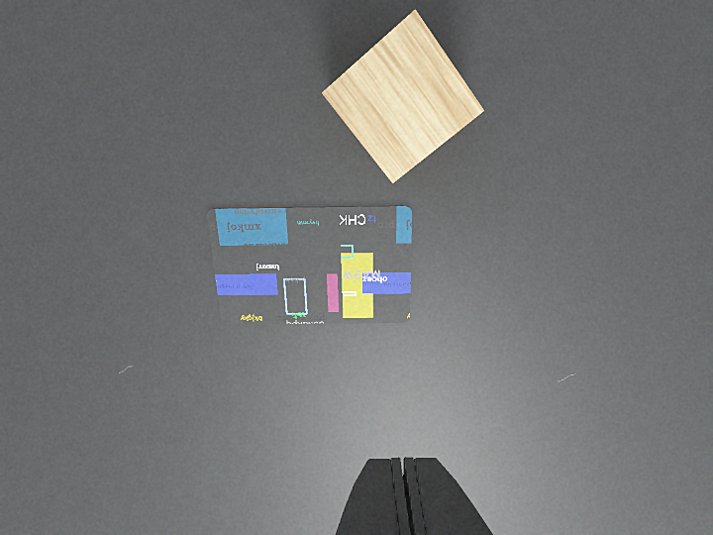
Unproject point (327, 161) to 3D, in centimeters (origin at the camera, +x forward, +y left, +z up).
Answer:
(18.5, 1.2, 4.2)

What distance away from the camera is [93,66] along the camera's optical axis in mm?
174

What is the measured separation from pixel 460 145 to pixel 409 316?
0.253ft

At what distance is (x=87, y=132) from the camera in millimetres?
183

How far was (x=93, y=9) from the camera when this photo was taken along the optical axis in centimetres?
16.7

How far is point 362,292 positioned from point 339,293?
0.035ft

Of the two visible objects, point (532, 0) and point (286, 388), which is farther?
point (286, 388)

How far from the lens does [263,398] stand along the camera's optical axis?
226 mm

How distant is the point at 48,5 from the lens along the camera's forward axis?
0.17 metres

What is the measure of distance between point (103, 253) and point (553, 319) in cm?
20.2

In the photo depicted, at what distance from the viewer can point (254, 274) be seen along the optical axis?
202 millimetres

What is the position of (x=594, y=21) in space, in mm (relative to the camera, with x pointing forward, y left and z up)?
(166, -86, 89)

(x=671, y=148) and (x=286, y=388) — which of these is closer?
(x=671, y=148)

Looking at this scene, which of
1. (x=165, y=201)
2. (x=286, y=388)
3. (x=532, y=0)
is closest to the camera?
(x=532, y=0)

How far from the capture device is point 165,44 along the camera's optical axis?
17.1cm

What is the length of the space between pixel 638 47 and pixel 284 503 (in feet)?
0.87

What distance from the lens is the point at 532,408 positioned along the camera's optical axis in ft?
0.74
